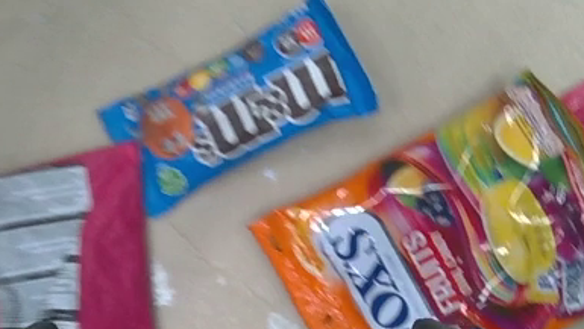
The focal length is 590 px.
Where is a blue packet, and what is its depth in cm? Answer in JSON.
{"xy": [296, 78], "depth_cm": 28.9}
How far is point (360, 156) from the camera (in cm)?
31.8
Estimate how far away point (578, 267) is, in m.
0.292
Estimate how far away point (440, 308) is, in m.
0.302
